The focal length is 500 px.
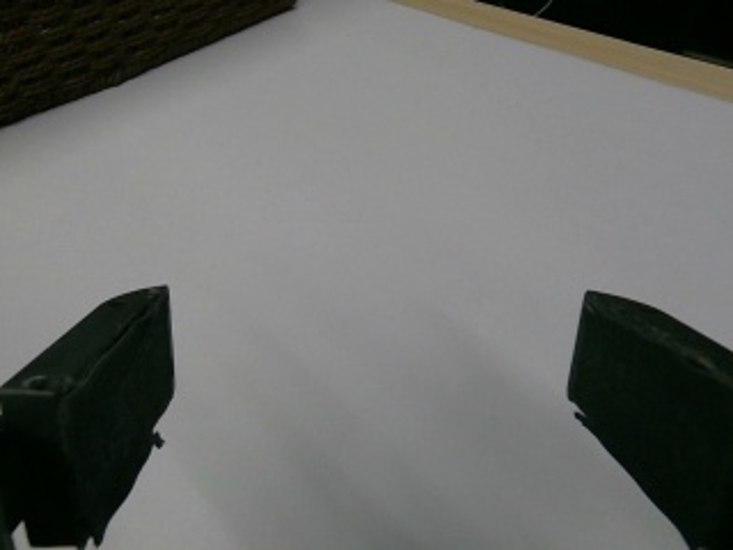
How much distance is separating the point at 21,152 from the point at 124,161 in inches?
2.99

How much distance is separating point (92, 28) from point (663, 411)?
1.295 feet

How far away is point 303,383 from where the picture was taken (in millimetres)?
200

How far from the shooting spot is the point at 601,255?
24.7 centimetres

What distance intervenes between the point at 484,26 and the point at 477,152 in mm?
186

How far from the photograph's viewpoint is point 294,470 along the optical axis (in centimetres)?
17.7

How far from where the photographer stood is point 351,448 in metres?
0.183

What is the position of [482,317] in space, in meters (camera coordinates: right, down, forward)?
(0.050, 0.019, 0.223)

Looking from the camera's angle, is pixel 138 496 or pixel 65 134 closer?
pixel 138 496

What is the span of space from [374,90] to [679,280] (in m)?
0.222

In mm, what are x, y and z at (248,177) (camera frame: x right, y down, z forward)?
(-70, -57, 289)

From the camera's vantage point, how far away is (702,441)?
0.073 meters

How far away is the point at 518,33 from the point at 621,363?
397mm

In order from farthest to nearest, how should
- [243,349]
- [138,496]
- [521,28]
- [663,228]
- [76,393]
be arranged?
[521,28]
[663,228]
[243,349]
[138,496]
[76,393]

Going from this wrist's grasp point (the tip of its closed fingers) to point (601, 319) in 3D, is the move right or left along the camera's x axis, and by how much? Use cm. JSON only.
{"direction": "right", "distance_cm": 4.2}

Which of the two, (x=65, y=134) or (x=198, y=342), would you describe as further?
(x=65, y=134)

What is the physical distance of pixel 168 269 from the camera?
24.1 centimetres

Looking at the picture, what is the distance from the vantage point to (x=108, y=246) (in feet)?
0.828

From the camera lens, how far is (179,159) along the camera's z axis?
0.302 m

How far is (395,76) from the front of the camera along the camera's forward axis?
36.5 cm

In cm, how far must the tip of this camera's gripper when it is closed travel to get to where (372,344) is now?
10.3

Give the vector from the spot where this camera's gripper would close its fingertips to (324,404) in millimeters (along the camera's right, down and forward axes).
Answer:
(-16, 44, 82)

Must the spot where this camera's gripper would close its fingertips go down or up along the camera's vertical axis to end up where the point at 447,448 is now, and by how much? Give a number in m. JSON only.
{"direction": "down", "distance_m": 0.056}

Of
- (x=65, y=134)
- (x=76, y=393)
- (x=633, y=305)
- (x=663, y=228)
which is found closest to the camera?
(x=76, y=393)

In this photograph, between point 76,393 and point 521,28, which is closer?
point 76,393

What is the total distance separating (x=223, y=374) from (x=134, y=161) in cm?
17.3

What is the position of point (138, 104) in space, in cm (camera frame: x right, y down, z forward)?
(-16.6, -12.4, 34.7)
